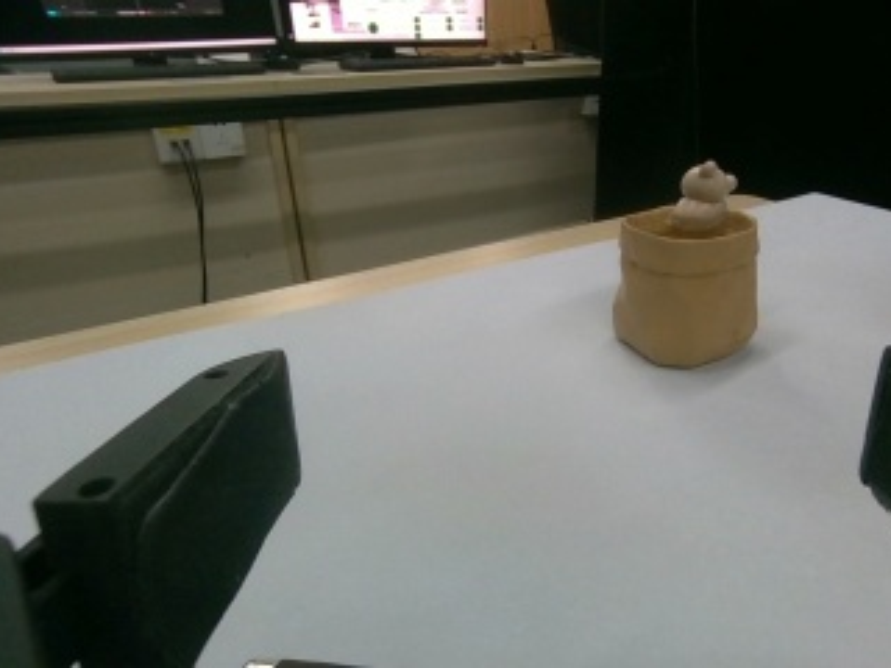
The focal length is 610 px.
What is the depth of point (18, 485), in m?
0.259
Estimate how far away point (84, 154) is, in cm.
117.0
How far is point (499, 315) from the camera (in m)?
0.407
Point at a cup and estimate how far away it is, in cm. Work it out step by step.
Location: (686, 285)
Endpoints: (622, 285), (756, 289)
Size in pixels = sqrt((756 - 622)^2 + (289 - 285)^2) = 134 px
Real size: about 7.5 cm
Depth = focal length * real size / size in pixels = 610 * 7.5 / 134 = 34.1 cm
